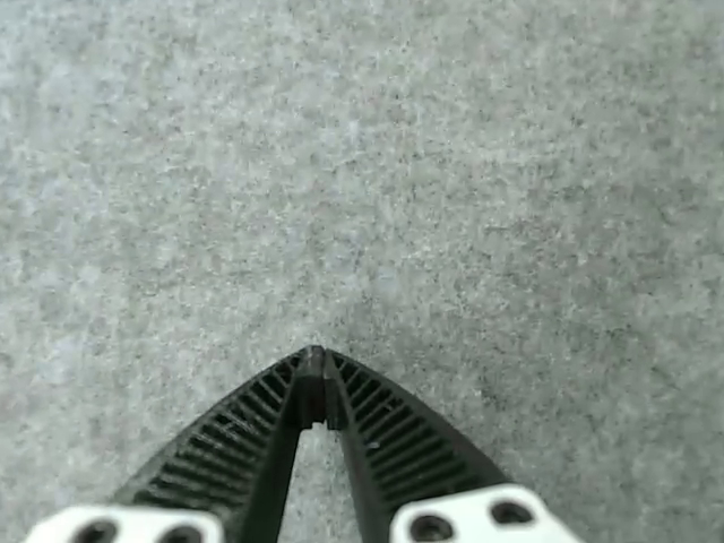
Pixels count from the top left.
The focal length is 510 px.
Question: Which is nearer in depth, the spot at pixel <551, 189> or the spot at pixel <147, 514>?
Answer: the spot at pixel <147, 514>

Question: what depth is the spot at pixel <492, 180> at
(in centimeters) Roughly is fine.
Answer: approximately 14 cm

Question: Is the separation between the spot at pixel <62, 307> and the camera under 7.4 cm?
Answer: no

Question: Quick one: depth of the spot at pixel <292, 40>? (in centimeters) Roughly is fine.
Answer: approximately 15 cm

Question: The spot at pixel <351, 163> to the spot at pixel <62, 307>, how far? (in centimeters) Roughly is fine.
Answer: approximately 9 cm

Question: Would the spot at pixel <244, 227> be more than 10 cm from the camera in this shot?
Answer: yes

Question: How far from the camera would you say the spot at pixel <351, 163> is? (in centimeters) Roughly is fine.
Answer: approximately 14 cm

